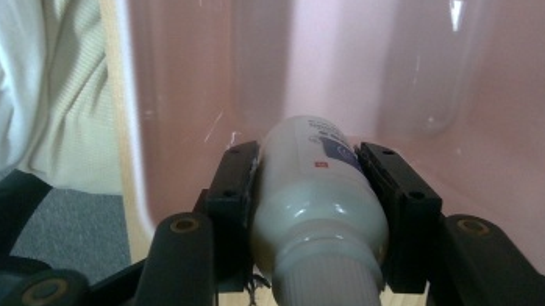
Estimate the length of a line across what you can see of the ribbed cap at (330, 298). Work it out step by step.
Physical size ≈ 1.8 cm
Endpoints: (277, 298), (377, 298)
Size in pixels = 377 − 277 = 100 px
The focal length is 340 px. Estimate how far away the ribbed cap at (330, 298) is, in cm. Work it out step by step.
Distance = focal length × physical size ÷ size in pixels = 340 × 1.8 ÷ 100 = 6.1 cm
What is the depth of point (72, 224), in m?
1.007
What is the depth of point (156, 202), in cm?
10.9
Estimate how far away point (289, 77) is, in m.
0.207
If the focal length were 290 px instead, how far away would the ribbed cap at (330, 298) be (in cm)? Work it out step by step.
Distance = focal length × physical size ÷ size in pixels = 290 × 1.8 ÷ 100 = 5.2 cm
